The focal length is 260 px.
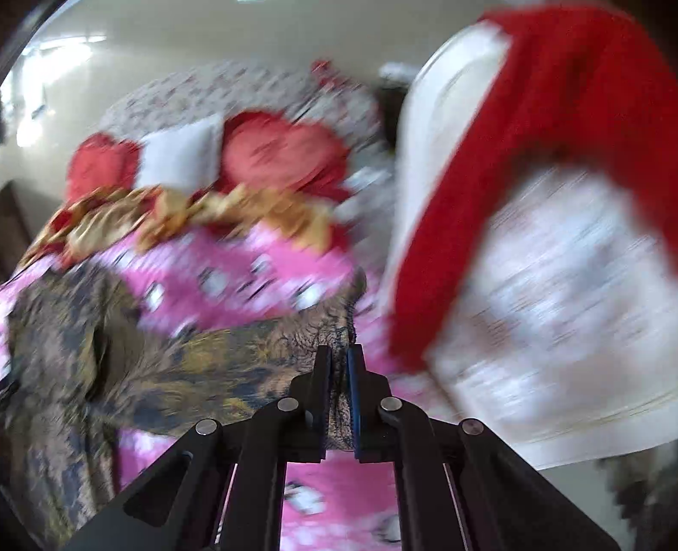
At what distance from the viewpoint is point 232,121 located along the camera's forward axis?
719mm

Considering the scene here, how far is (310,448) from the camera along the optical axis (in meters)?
0.061

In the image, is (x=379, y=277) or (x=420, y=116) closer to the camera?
(x=420, y=116)

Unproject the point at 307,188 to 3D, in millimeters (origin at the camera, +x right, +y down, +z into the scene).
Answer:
(-86, -239, 696)

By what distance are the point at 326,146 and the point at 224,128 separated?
13.85 inches

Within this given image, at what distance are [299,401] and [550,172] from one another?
24.0cm

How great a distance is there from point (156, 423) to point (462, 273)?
1.145 ft

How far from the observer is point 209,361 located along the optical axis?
20.6cm

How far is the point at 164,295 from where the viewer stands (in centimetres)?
31.3

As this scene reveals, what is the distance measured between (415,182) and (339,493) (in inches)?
14.91

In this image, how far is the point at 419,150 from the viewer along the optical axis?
0.291 metres

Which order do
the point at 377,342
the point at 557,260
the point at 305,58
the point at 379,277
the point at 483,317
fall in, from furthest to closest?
1. the point at 305,58
2. the point at 379,277
3. the point at 377,342
4. the point at 483,317
5. the point at 557,260

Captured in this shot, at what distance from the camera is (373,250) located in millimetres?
520

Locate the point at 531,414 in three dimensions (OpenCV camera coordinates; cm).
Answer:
(21.6, 15.3, 20.5)

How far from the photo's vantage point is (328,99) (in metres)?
0.795

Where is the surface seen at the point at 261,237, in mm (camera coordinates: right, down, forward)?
(-142, -70, 465)

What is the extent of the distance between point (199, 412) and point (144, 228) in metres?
0.387

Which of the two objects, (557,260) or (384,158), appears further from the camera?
(384,158)

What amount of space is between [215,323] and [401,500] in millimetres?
355

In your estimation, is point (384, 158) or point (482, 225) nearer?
point (482, 225)

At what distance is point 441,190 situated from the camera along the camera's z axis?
248 millimetres

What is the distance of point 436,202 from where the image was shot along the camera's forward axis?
0.257 meters

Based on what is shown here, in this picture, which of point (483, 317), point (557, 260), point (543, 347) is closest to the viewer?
point (557, 260)
